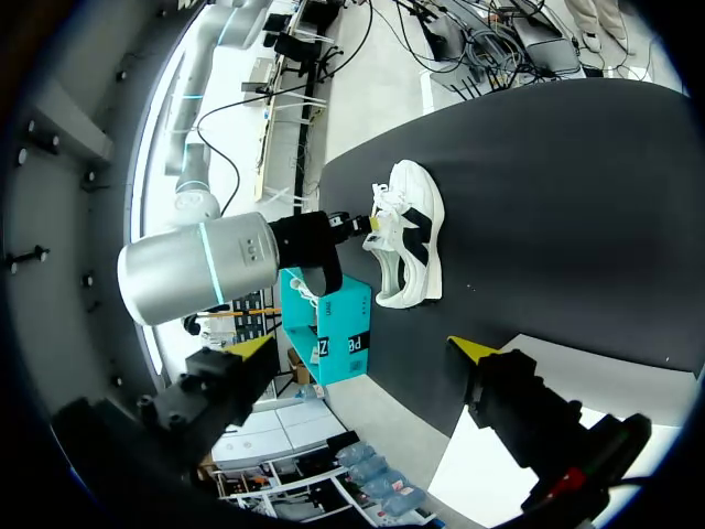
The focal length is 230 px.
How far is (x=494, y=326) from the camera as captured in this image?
1.074 feet

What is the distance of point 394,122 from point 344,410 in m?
3.24

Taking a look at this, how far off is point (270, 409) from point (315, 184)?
130.67 inches

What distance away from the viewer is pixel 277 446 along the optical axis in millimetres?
2060

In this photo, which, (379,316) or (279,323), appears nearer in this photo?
(379,316)

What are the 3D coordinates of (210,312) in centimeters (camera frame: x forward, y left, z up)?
(233.9, 177.3, -64.6)

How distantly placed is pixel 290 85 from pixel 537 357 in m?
4.08

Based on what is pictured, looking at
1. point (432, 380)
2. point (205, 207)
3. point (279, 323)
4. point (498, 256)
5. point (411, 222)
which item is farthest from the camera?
point (279, 323)

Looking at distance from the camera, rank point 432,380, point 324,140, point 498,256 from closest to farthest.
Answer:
point 498,256
point 432,380
point 324,140

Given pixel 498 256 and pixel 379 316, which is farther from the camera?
pixel 379 316

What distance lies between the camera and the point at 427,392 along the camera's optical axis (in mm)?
451

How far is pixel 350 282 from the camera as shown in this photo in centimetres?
66.2

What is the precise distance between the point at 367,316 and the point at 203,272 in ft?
1.62

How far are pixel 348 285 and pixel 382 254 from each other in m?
0.22

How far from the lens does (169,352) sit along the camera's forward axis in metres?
2.55

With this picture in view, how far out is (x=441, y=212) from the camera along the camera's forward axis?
403 millimetres

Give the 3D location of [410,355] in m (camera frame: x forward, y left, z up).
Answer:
(0.504, -0.123, -0.227)

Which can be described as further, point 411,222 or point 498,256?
point 411,222

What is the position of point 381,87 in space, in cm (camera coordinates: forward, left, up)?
(167.6, -21.4, 154.8)

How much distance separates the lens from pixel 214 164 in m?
2.59

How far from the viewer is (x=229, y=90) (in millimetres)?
2403

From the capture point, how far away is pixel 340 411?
2655 mm

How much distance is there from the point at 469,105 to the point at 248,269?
0.45 metres
